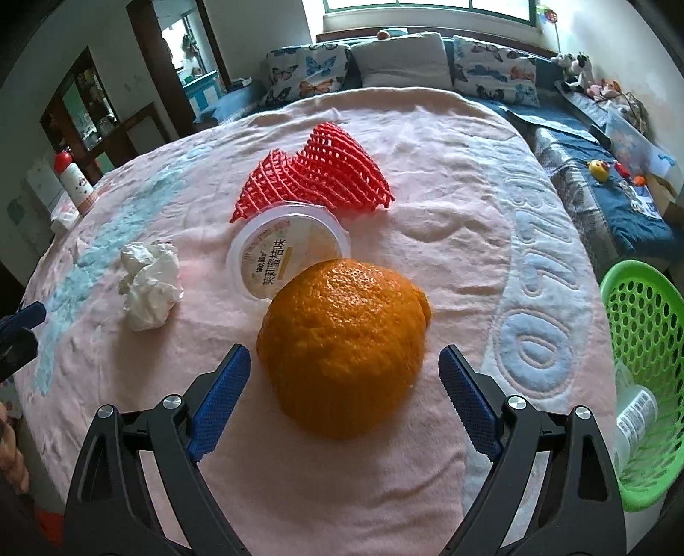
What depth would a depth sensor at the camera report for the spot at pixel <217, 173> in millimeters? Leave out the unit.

296

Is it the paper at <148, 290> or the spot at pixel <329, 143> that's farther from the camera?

spot at pixel <329, 143>

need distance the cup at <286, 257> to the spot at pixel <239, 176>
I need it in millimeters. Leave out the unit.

202

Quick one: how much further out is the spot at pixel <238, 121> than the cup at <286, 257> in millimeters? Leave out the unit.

293

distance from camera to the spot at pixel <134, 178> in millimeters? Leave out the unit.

414

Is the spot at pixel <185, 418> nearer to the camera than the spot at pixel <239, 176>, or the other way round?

spot at pixel <185, 418>

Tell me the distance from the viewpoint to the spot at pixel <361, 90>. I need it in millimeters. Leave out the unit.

347

